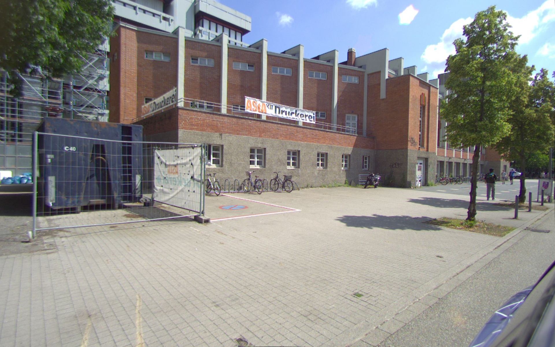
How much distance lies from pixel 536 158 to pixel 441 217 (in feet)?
258

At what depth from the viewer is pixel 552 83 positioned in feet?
40.8

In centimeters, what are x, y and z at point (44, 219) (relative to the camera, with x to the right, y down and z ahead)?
(-590, 123, 739)

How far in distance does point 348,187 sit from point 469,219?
12.6m

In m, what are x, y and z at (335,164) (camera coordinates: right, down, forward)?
(4.68, -0.42, 21.68)

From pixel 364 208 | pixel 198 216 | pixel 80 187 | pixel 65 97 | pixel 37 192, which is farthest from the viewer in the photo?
pixel 65 97

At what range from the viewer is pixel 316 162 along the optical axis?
20.3 metres

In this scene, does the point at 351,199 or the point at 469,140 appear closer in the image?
the point at 469,140

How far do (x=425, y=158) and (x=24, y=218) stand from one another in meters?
27.6

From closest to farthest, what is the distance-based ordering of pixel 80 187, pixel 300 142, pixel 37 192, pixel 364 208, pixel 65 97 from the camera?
pixel 37 192 < pixel 80 187 < pixel 364 208 < pixel 300 142 < pixel 65 97

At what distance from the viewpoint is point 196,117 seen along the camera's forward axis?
14285 mm

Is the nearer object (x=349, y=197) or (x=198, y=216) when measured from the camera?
(x=198, y=216)

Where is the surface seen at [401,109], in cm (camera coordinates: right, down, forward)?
(1058, -485, 2379)

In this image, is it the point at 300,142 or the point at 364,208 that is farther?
the point at 300,142

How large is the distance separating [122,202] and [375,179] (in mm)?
17636

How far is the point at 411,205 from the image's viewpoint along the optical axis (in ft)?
39.4

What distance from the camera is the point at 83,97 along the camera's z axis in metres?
33.8

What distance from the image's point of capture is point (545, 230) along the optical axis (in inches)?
308

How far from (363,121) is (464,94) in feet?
59.7

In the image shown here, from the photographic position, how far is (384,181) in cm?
2478

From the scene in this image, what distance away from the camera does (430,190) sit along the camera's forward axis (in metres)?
20.5

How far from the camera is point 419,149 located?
80.6 feet

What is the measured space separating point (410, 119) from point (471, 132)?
16.5 m
